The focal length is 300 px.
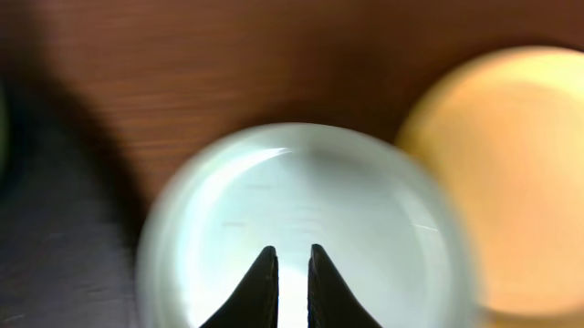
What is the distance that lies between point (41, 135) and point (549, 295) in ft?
1.15

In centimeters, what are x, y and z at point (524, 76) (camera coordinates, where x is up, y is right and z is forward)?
(5.7, 15.3, 19.1)

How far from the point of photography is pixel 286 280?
0.634ft

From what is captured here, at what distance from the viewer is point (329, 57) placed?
0.647 feet

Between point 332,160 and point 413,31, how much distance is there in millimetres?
103

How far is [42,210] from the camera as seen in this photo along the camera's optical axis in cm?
19.4

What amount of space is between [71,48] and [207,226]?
0.495 feet

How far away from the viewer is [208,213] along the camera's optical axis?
0.634ft

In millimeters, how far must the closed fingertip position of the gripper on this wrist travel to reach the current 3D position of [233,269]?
110

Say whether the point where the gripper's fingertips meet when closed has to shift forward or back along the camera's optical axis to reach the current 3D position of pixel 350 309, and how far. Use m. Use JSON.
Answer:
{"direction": "back", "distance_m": 0.037}

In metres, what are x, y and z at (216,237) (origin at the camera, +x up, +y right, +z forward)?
(-0.049, -0.047, 0.193)

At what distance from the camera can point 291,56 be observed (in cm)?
19.8

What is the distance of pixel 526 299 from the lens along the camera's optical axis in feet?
0.63

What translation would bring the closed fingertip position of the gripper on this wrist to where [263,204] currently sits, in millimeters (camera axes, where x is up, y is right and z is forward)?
(8, -17, 98)

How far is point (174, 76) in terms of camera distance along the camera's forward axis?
0.647 ft

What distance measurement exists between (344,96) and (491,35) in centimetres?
10.8

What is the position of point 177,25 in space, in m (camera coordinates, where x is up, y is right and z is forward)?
(0.092, -0.075, 0.198)

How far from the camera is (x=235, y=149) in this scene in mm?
192

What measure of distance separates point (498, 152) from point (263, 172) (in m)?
0.15

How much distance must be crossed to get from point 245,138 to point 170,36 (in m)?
0.09

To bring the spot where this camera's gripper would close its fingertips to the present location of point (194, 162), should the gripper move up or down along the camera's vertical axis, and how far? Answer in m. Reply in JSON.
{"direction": "up", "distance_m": 0.035}

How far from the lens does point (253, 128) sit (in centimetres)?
19.6
